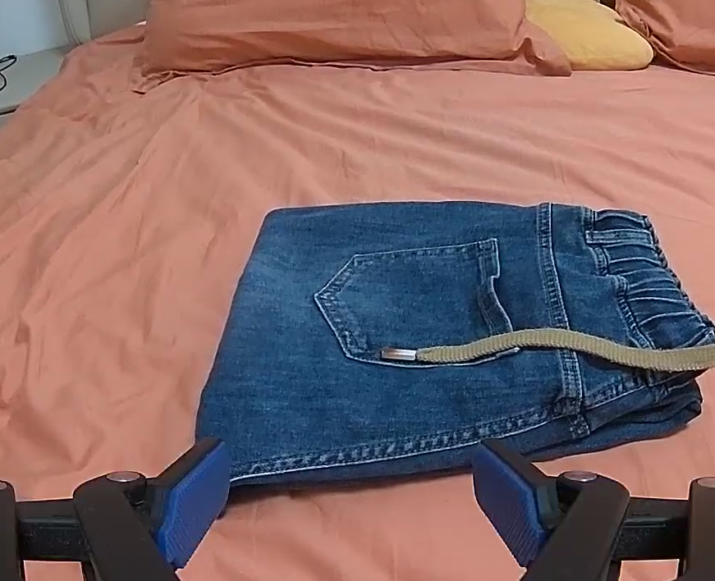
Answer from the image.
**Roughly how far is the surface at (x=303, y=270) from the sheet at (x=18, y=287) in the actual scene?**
29.4 centimetres

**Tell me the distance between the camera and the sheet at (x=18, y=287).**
52.8 centimetres

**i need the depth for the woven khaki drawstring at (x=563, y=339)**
36.7 centimetres

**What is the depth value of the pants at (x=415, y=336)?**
41.0 centimetres

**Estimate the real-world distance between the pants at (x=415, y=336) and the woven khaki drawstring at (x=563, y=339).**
10.0 centimetres

